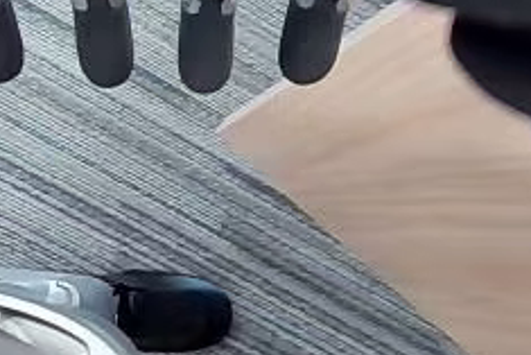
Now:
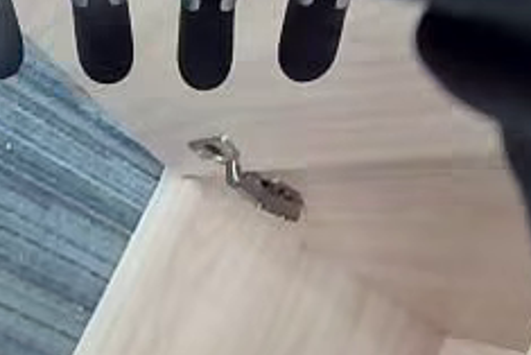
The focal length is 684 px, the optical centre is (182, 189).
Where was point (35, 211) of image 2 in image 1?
out of view
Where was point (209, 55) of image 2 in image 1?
on the gripper
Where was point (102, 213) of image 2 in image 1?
out of view
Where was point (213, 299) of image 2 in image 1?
out of view
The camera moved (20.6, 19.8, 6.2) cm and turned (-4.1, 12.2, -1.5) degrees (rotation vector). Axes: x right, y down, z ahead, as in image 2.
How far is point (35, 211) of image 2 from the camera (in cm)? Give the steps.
Same point in image 1: out of view, so can't triangulate
Depth by eye ≈ 63.7 cm
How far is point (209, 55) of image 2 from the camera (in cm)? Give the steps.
Same point in image 1: it moves with the camera, so can't triangulate
Depth by eye ≈ 17.1 cm
